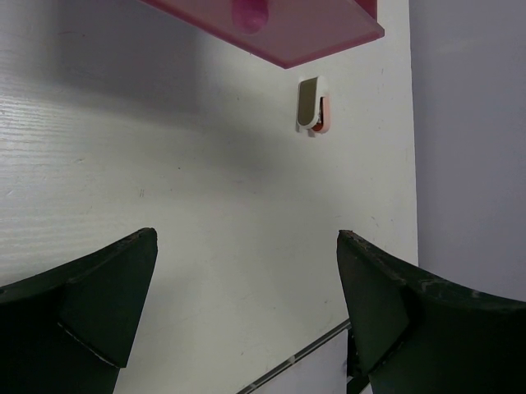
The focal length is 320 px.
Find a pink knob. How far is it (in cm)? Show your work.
Location: (249, 12)
Edge pixels: (233, 17), (268, 17)
Apparent span = 268 - 233 = 35 px
Physical span: about 1.8 cm
Depth = focal length * physical span / apparent span = 320 * 1.8 / 35 = 16.5 cm
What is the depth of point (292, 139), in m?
0.385
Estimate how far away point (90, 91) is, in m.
0.219
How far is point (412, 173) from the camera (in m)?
0.700
